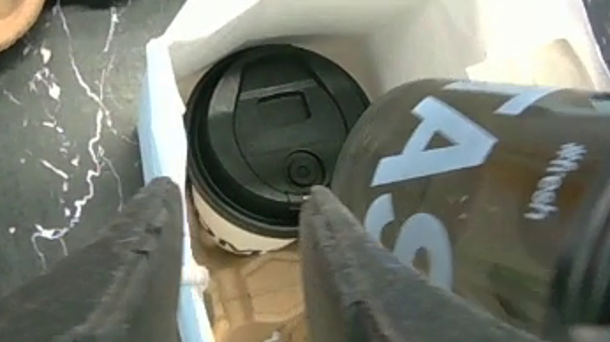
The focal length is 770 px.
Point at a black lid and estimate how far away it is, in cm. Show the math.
Position in the image: (277, 104)
Endpoints: (222, 215), (305, 49)
Apparent size = √((305 − 222)² + (215 − 49)²) = 186 px
Actual size ≈ 8.1 cm
Distance = focal length × actual size ÷ apparent size = 770 × 8.1 ÷ 186 = 33.5 cm
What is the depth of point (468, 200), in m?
0.169
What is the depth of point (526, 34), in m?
0.230
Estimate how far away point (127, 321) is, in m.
0.083
